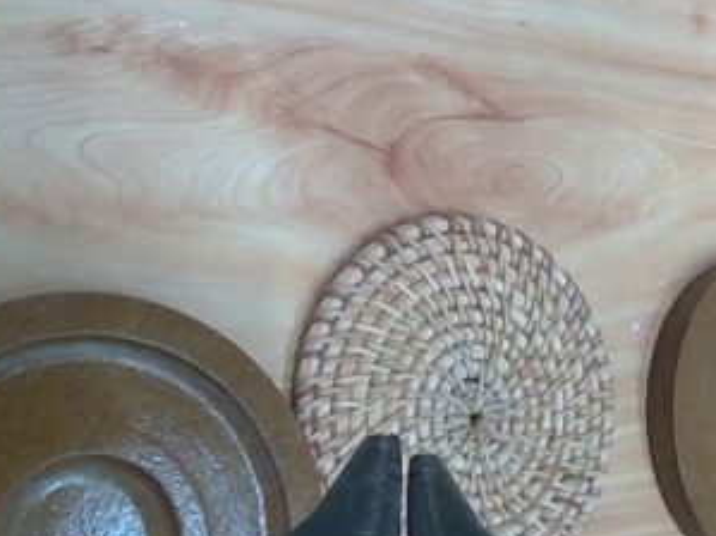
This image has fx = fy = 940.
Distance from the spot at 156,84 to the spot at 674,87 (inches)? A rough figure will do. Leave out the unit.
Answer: 7
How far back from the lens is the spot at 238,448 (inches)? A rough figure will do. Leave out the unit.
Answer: 8
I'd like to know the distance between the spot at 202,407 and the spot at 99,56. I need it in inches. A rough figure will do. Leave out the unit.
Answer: 3
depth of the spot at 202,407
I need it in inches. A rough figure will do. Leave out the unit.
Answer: 8
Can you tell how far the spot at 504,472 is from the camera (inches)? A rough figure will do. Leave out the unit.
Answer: 10
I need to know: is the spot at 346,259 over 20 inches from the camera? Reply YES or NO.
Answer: NO
